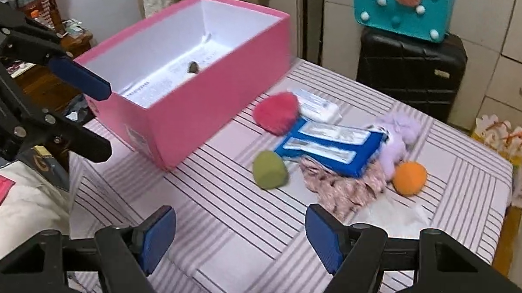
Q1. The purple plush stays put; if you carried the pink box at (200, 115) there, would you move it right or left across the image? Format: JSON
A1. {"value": "right"}

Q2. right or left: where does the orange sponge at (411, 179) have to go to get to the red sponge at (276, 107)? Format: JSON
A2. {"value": "left"}

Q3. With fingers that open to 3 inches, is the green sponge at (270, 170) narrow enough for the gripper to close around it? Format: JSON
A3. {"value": true}

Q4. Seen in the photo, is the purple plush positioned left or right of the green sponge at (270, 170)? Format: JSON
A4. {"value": "right"}

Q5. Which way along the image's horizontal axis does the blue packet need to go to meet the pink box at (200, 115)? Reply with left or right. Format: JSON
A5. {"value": "left"}

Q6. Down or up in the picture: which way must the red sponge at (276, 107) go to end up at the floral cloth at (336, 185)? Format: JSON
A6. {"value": "down"}

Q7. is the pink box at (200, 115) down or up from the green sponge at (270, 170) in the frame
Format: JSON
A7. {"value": "up"}

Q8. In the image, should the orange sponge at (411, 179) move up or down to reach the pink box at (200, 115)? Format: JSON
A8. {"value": "up"}

